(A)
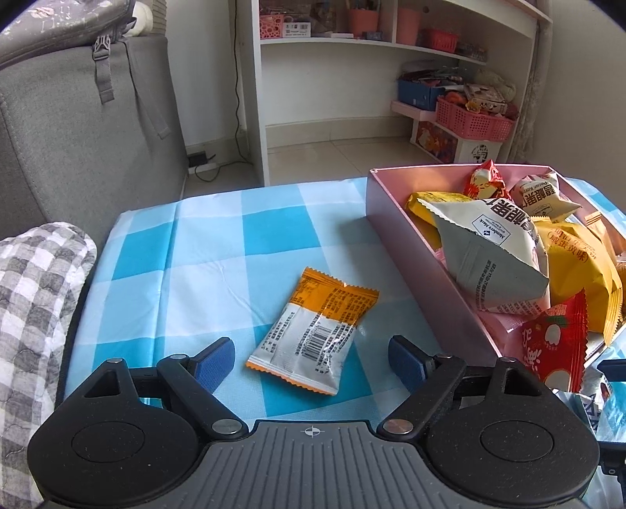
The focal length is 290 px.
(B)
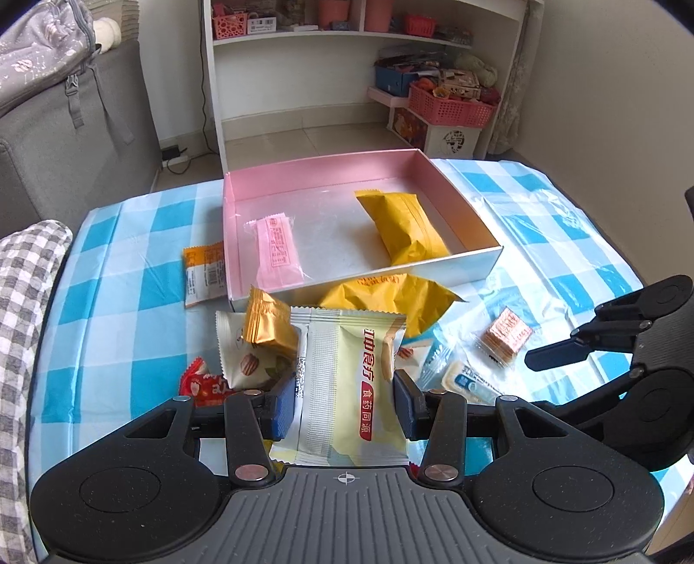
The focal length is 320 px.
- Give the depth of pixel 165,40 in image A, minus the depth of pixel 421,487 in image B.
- 0.532 metres
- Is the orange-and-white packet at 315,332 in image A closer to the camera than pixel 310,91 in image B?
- yes
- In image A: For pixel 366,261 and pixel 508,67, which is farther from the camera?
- pixel 508,67
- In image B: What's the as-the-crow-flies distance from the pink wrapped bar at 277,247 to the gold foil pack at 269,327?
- ~0.116 metres
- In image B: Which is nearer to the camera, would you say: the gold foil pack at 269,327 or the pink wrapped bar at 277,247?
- the gold foil pack
